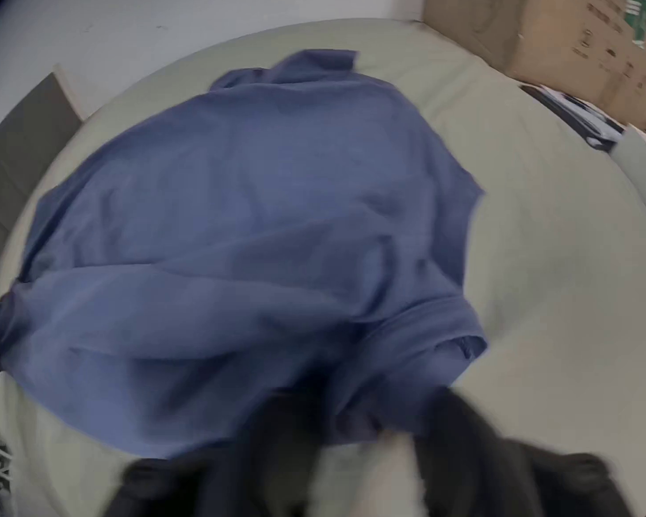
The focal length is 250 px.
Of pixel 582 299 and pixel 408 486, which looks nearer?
pixel 408 486

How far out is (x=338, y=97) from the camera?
0.19 metres

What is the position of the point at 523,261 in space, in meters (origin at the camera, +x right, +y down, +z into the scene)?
(0.116, 0.000, 0.115)

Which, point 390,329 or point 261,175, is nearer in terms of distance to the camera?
point 390,329

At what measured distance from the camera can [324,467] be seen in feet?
0.27

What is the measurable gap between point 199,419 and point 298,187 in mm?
133

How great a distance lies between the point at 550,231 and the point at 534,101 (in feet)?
0.90

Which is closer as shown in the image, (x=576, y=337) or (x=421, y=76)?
(x=576, y=337)

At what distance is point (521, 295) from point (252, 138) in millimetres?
204

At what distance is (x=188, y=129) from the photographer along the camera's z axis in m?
0.19

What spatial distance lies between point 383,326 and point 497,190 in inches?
5.10

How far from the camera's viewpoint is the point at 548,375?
3.23 inches

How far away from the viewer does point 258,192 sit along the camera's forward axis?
14.5 cm

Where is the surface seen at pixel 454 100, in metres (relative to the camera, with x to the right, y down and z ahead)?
(0.130, -0.170, 0.208)

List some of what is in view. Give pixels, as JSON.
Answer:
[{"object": "shirt", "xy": [236, 233]}]

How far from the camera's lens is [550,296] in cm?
10.2

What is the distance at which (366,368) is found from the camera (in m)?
0.09

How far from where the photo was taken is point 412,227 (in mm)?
125
